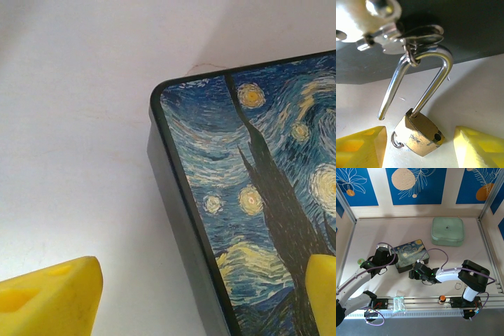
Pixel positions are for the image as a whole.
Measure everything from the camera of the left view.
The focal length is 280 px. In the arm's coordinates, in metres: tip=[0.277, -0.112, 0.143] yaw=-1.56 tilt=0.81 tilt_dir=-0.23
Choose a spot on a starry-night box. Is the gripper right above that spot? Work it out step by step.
Starry-night box: pixel (311, 176)
Where the gripper would land: (164, 261)
Gap right in the picture ~ 0.079 m
Gap up in the picture ~ 0.050 m
Picture right, in the arm's axes = (cos(yaw), sin(yaw)) = (cos(-1.56), sin(-1.56)) = (0.011, -1.000)
Picture up, in the arm's axes = (-sin(yaw), cos(yaw)) = (1.000, 0.011)
Move = gap right * picture right + gap up * picture up = 0.079 * (0.011, -1.000) + 0.050 * (1.000, 0.011) = (0.051, -0.078) m
New position = tip + move = (0.277, -0.112) + (0.051, -0.078) = (0.328, -0.190) m
Distance to move = sqrt(0.051**2 + (-0.078)**2) = 0.093 m
Lined up (within 0.02 m)? 0.093 >= 0.02, so no
